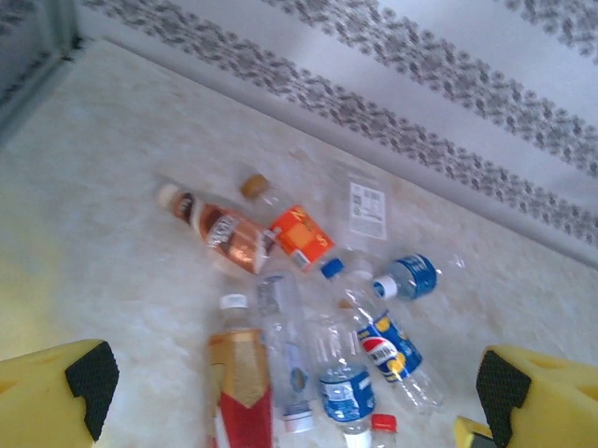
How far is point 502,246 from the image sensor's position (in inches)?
28.07

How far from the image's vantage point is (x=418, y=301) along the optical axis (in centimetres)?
58.0

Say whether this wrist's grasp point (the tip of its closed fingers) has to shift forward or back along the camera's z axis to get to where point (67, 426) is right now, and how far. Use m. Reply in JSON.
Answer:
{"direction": "back", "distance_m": 0.017}

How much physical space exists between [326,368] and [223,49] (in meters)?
0.480

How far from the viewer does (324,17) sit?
0.487 m

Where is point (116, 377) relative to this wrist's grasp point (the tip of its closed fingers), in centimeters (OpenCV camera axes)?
(-4.8, 0.6, 0.3)

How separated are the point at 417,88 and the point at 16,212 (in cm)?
55.6

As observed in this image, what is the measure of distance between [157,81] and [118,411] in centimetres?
46.6

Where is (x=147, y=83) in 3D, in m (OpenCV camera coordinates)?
(-0.226, -0.223, 0.566)

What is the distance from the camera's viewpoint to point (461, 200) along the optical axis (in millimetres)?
730

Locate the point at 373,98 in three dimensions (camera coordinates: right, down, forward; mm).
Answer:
(127, -203, 578)

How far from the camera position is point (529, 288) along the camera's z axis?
2.266 ft

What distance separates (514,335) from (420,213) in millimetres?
263

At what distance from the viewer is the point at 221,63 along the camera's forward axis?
577 millimetres

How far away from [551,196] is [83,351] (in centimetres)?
79.8

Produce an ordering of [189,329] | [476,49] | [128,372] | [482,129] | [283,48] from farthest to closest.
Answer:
[482,129] > [283,48] > [476,49] > [189,329] > [128,372]

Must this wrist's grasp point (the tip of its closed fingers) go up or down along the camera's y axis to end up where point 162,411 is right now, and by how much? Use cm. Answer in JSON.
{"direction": "down", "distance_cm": 16.2}

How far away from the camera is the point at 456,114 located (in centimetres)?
57.1

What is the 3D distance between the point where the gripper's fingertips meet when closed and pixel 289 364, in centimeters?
38.6

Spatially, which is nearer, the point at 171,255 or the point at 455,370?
the point at 171,255

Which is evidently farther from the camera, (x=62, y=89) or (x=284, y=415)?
(x=62, y=89)

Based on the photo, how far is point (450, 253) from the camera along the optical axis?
2.142 feet

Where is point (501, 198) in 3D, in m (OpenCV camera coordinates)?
(0.403, -0.056, 0.705)

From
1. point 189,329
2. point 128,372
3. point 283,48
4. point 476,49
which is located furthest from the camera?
point 283,48

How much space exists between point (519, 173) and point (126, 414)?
0.696 metres

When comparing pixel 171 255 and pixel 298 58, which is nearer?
pixel 171 255

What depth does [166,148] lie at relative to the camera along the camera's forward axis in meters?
0.530
